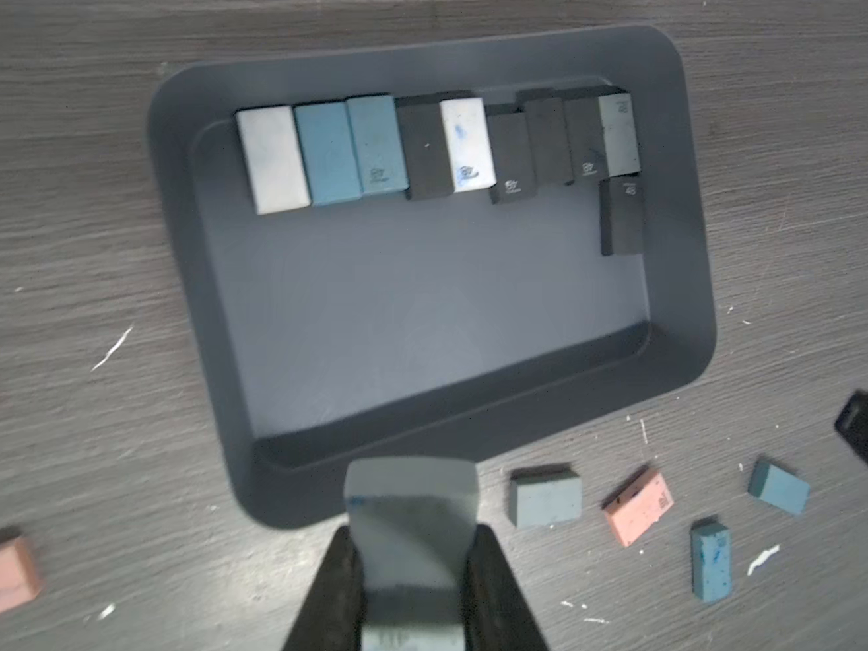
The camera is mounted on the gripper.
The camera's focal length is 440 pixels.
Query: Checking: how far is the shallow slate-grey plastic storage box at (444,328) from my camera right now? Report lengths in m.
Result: 0.249m
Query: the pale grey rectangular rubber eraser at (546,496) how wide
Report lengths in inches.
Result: 1.2in
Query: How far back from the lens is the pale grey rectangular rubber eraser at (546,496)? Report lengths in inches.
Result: 10.4in
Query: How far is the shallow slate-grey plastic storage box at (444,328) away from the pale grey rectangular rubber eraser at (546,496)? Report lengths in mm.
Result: 114mm
